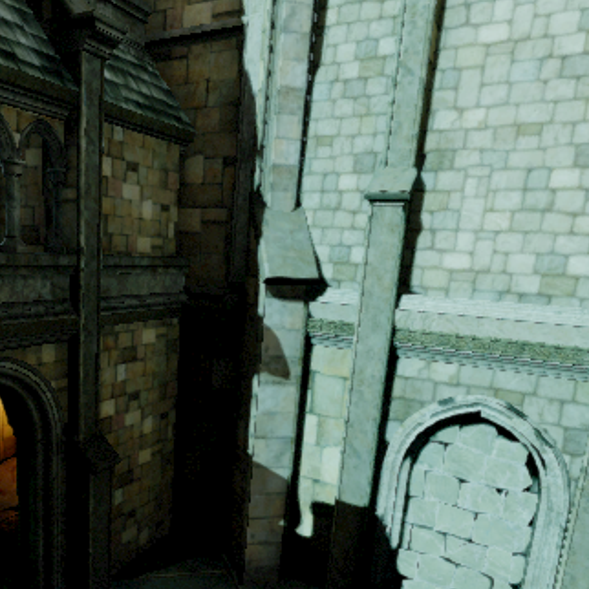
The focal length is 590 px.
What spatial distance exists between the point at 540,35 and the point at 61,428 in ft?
30.0

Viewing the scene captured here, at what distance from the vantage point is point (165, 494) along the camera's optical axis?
37.8 feet

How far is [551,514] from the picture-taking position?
9.35 metres

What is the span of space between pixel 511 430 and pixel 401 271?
9.92ft

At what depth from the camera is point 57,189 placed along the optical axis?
8.78 m

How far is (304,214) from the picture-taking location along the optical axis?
10.8 meters

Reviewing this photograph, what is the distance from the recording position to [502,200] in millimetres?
9725

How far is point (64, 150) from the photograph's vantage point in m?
8.71

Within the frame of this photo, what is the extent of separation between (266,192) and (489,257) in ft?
12.2

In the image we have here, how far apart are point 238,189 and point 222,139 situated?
110cm

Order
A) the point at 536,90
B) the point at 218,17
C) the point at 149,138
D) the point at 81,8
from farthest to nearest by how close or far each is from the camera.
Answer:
the point at 218,17, the point at 149,138, the point at 536,90, the point at 81,8

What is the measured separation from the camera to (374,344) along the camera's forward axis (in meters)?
9.92

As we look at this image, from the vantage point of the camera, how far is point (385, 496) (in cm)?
1024

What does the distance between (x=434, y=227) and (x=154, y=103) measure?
522cm

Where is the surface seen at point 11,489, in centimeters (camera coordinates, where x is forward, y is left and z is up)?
(1301, 698, -480)

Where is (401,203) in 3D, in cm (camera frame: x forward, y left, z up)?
(971, -152, 129)

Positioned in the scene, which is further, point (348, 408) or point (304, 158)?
point (304, 158)

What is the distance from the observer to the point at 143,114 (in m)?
9.97

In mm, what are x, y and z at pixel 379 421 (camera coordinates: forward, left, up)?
(9892, -1348, -2149)

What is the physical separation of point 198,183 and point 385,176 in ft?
12.4

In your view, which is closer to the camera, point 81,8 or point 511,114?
point 81,8

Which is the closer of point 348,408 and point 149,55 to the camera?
point 348,408

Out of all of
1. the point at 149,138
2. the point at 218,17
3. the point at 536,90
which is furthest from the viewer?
the point at 218,17
